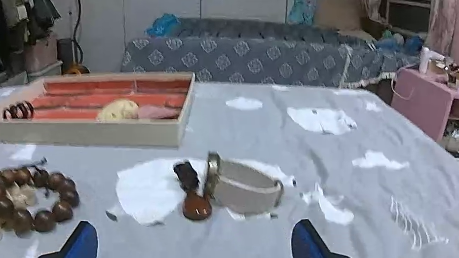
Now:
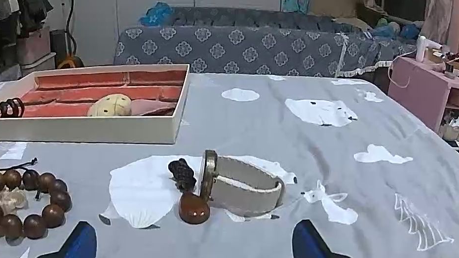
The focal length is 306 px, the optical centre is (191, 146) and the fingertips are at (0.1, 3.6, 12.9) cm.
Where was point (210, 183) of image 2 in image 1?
[212, 183]
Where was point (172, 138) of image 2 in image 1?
[177, 143]
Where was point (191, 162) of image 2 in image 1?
[195, 164]
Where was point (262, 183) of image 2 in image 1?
[262, 184]
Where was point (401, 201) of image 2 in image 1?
[397, 204]
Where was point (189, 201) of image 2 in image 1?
[193, 200]
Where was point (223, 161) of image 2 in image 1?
[226, 164]
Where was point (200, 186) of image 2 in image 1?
[203, 187]
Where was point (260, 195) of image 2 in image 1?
[261, 196]
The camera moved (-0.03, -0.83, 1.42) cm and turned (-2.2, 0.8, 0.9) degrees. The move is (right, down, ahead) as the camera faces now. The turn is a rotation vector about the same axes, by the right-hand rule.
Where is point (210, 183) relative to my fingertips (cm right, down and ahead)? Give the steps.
Match in image 1: (212, 183)
Lens distortion: small
Corrected for the turn = (212, 183) rotated by (2.2, -0.8, -0.9) degrees = (208, 171)
Disparity in y = 171 - 183 = -12 px
Pixels from centre = 171 - 146 = 25 px
Depth = (focal length × move down - pixels from centre × move ahead) / disparity = (306 × (-0.83) - 25 × 1.42) / (-12) = (-253.98 - 35.5) / (-12) = -289.48 / (-12) = 24.1 cm
Right of the camera = (x - centre x) × depth / focal length = (210 - 191) × 24.1 / 306 = 1.5 cm
Down from the camera = (y - centre y) × depth / focal length = (183 - 146) × 24.1 / 306 = 2.9 cm
Offset = (right, down, depth) - fingertips = (1.5, 2.9, 24.1) - (0.1, 3.6, 12.9) = (1.4, -0.7, 11.2) cm
Between the fingers? no
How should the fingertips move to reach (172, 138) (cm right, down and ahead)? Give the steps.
Match in image 1: (177, 143)
Lens distortion: small
Corrected for the turn = (177, 143) rotated by (2.2, -0.8, -0.9) degrees = (173, 131)
Disparity in y = 131 - 138 = -7 px, too small to triangulate
Estimated depth ≈ 35.1 cm
Right of the camera = (x - centre x) × depth / focal length = (172 - 191) × 35.1 / 306 = -2.2 cm
Down from the camera = (y - centre y) × depth / focal length = (138 - 146) × 35.1 / 306 = -0.9 cm
Offset = (right, down, depth) - fingertips = (-2.2, -0.9, 35.1) - (0.1, 3.6, 12.9) = (-2.3, -4.5, 22.2) cm
Between the fingers? no
